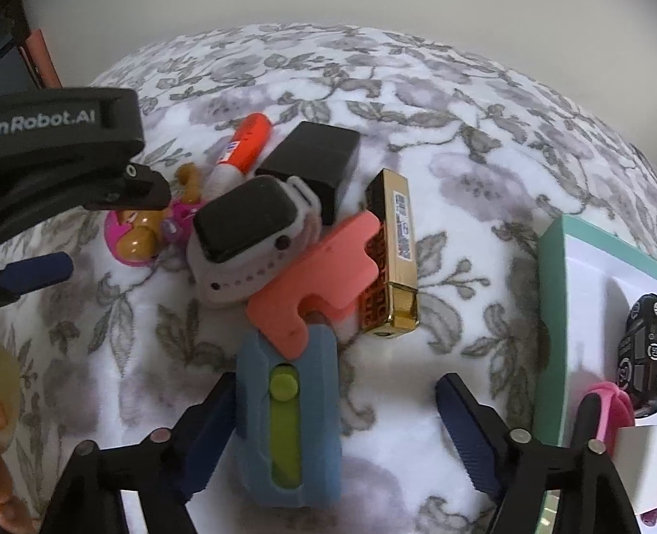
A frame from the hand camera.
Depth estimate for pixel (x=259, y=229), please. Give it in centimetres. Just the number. 10.1
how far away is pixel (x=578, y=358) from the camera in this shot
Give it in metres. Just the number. 0.107
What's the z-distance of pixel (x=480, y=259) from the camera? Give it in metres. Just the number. 0.139
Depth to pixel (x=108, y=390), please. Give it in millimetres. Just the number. 112
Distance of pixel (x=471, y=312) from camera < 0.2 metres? yes
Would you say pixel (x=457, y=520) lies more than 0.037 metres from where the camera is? yes
